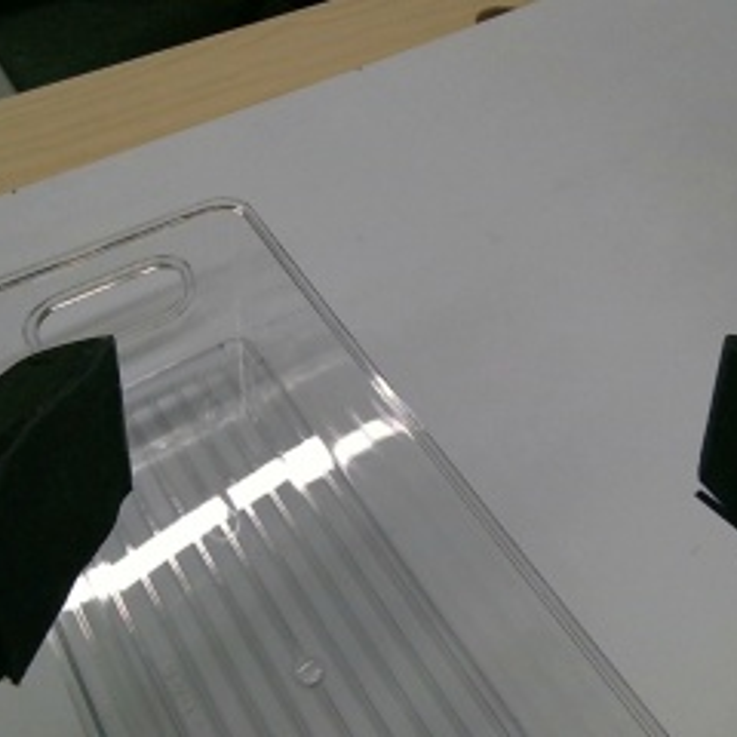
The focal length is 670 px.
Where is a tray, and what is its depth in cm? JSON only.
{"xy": [314, 597], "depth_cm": 22.1}
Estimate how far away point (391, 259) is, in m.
0.308
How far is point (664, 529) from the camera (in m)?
0.247
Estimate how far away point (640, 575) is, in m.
0.237
